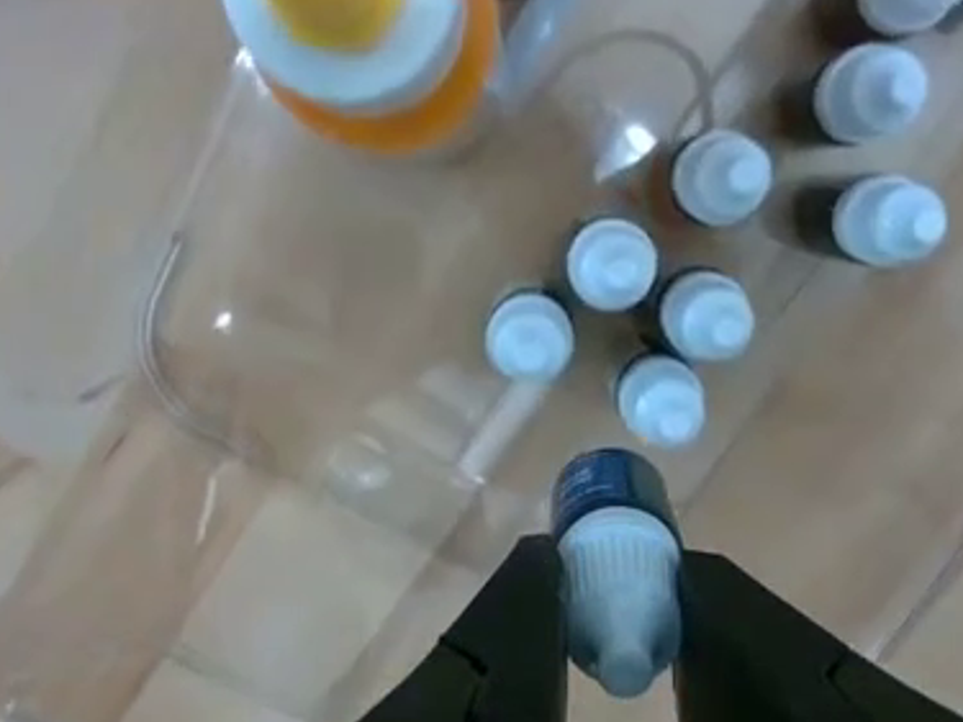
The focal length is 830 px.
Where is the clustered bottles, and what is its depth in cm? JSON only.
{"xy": [609, 263], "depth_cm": 16.0}
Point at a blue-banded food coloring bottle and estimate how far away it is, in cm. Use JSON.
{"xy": [620, 576], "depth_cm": 9.7}
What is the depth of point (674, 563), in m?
0.099
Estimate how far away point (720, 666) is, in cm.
8.1
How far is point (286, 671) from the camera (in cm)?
23.0
